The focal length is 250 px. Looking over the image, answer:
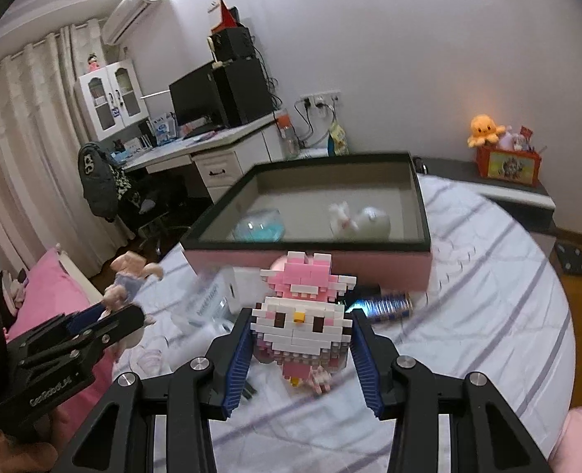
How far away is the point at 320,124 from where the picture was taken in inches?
54.81

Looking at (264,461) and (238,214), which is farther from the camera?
(238,214)

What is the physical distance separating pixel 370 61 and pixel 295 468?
1.461 meters

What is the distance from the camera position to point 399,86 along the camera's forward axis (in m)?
1.054

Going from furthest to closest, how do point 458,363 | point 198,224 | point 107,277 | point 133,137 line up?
1. point 133,137
2. point 107,277
3. point 198,224
4. point 458,363

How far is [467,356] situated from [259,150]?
130.6 cm

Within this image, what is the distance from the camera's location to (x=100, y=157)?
1.352m

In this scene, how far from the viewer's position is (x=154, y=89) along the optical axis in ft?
5.864

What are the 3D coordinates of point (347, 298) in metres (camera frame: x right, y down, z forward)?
(0.050, 0.056, 0.220)

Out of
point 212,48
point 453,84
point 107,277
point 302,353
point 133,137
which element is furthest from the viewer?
point 133,137

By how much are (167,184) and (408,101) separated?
1726mm

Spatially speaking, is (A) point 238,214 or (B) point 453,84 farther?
(B) point 453,84

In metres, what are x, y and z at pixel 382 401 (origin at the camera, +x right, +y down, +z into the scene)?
(0.026, 0.047, 0.058)

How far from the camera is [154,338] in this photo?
0.248m

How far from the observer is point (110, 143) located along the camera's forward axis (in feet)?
5.993

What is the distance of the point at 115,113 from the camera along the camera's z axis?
1.705 m

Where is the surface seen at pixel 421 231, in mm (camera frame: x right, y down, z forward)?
(131, -6, 232)

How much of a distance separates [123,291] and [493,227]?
40.4cm

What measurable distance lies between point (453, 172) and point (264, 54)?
124.8 centimetres

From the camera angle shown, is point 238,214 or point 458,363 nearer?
point 458,363

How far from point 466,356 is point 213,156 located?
4.201ft

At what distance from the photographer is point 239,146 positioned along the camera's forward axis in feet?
3.832

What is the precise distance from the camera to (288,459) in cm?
12.6
